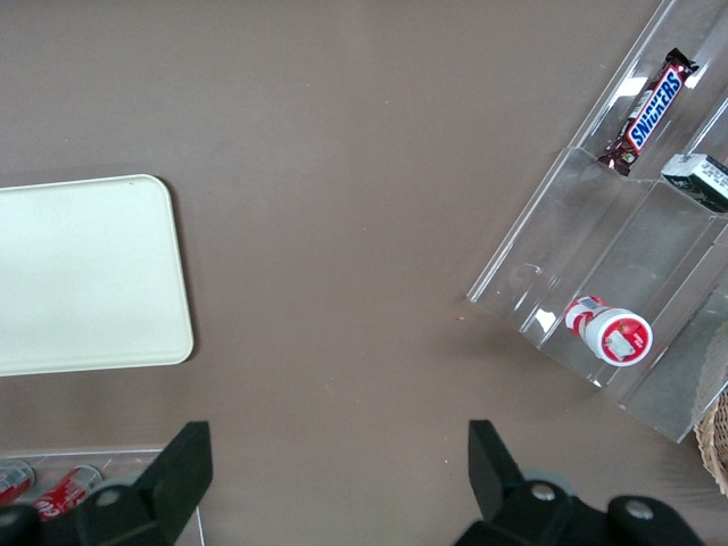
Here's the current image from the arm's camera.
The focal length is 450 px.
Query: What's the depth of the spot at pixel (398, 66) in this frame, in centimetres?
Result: 55.2 cm
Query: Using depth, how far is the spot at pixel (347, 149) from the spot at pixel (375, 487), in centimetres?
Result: 47.3 cm
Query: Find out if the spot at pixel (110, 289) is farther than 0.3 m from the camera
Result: Yes
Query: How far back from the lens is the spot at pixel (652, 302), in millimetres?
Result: 576 mm
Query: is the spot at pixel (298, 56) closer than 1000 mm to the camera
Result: Yes
